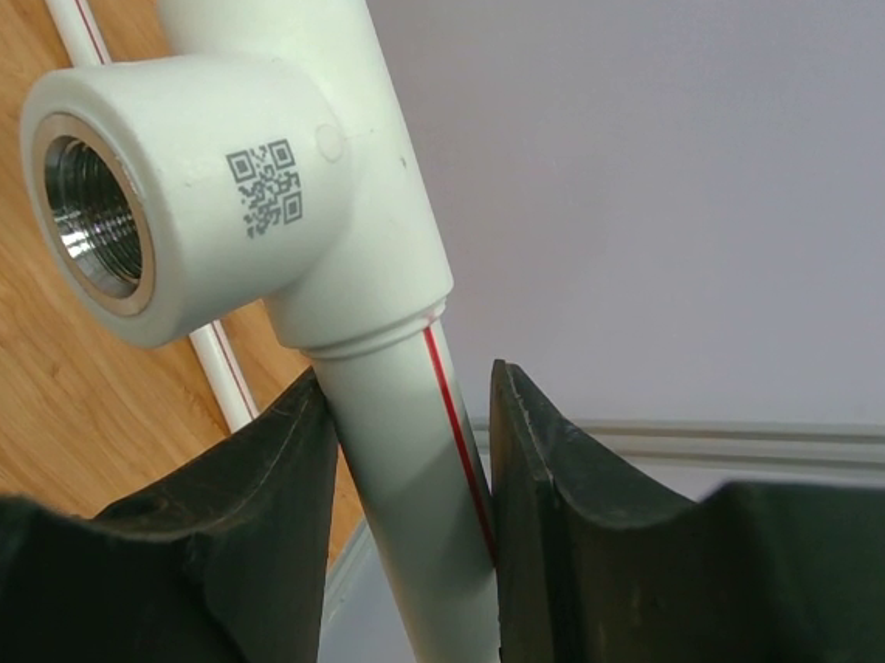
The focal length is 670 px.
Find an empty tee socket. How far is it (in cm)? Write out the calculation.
Pixel: (95, 220)
Opposite edges: (45, 236), (332, 112)
Apparent size = √((332 − 45)² + (236 − 112)²) = 313 px
True size ≈ 4.5 cm
Distance from the camera = focal length × true size ÷ apparent size = 670 × 4.5 ÷ 313 = 9.6 cm
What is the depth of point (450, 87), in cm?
50.9
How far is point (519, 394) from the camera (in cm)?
12.0
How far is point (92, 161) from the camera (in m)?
0.090
